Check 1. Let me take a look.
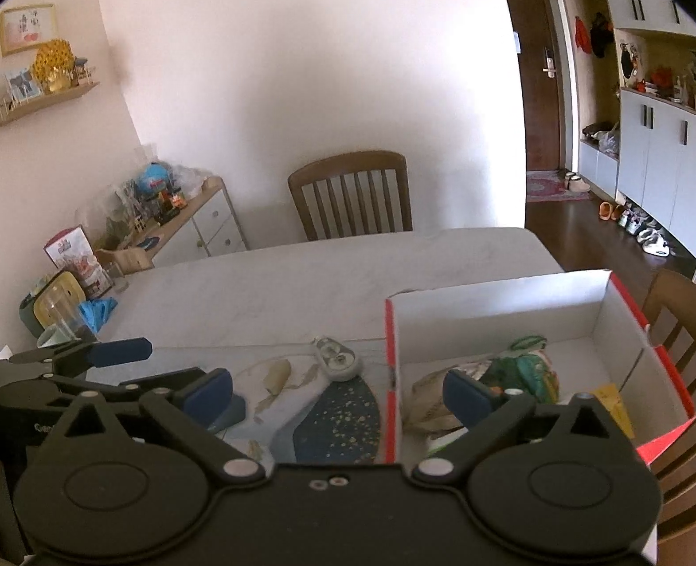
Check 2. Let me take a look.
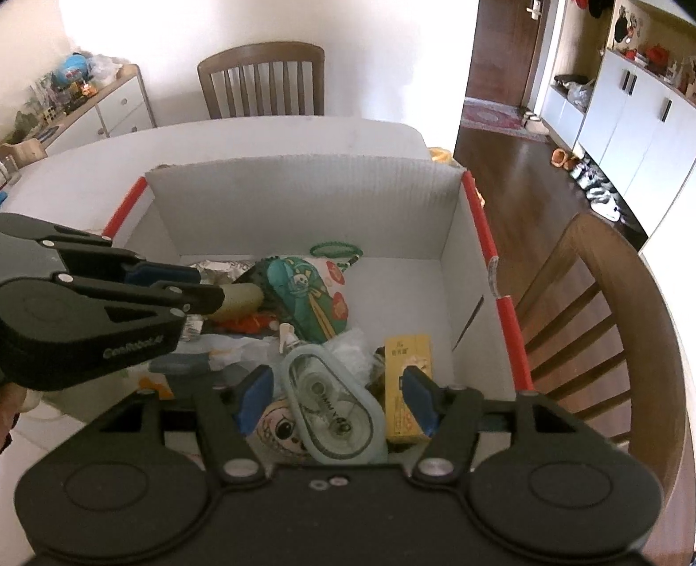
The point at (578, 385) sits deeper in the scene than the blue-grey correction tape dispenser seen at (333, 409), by 193 mm.
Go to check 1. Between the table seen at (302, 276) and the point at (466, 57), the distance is 1037 mm.
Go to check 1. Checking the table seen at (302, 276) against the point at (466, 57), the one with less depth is the table seen at (302, 276).
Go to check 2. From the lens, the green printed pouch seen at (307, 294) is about 232 mm away.
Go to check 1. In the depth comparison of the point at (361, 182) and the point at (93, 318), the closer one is the point at (93, 318).
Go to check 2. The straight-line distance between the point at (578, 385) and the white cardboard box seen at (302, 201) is 442 mm.
